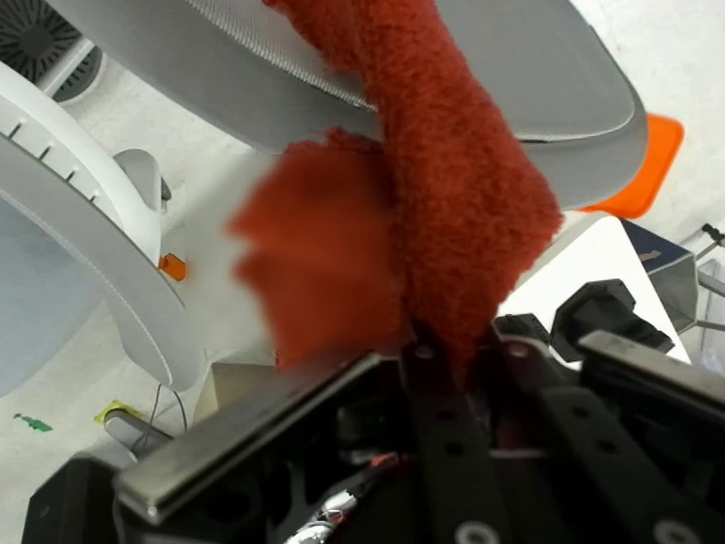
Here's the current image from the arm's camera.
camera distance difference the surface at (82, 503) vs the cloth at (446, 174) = 117 centimetres.
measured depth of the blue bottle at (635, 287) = No blue bottle in this image.
